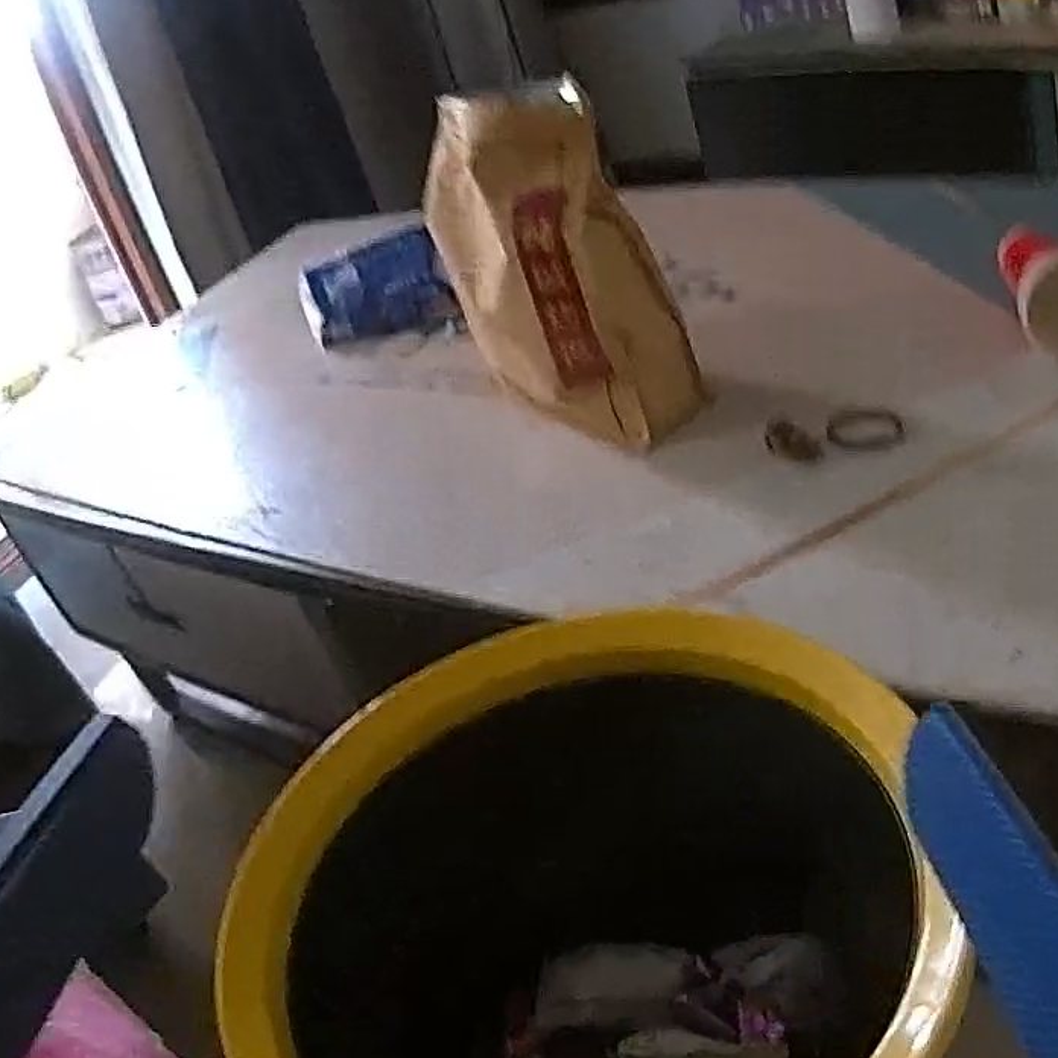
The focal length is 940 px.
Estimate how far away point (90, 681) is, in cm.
134.2
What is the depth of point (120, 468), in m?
0.914
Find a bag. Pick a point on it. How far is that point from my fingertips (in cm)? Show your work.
Where the fingertips would meet: at (526, 734), depth ≈ 12.9 cm
Bag: at (546, 259), depth ≈ 59.8 cm
Ahead = object depth - fingertip depth = 59.8 - 12.9 = 46.9 cm
Right of the fingertips ≈ 1.7 cm
Down from the fingertips ≈ -17.7 cm
Total distance = √(ahead² + right² + down²) = √(46.9² + 1.7² + (-17.7)²) = 50.2 cm
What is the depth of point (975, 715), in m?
0.404
